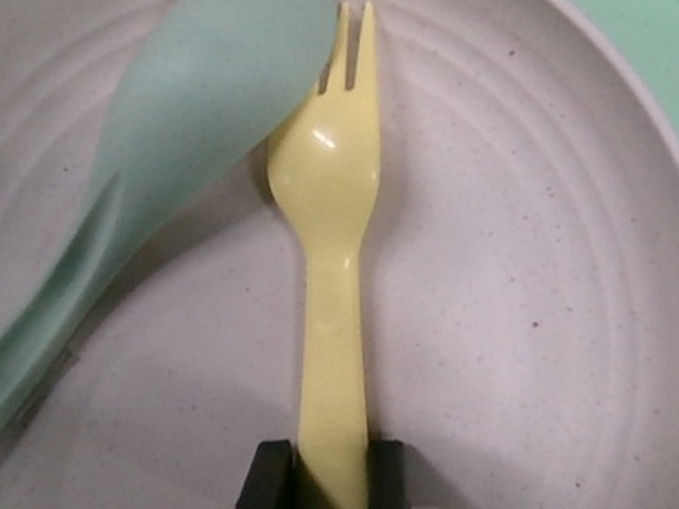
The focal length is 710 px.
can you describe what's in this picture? a yellow fork held between dark gripper fingers and a blue-green spoon are over a pale speckled plate, with a bit of green surface in the corner.
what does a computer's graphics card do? it processes and renders the images that get shown on the screen.
Find the distance between point (285, 375) and the camera. (in millimeters) No need to be exact. Just the number. 161
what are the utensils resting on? a pale speckled plate
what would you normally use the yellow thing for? it's normally used for picking up and eating food.
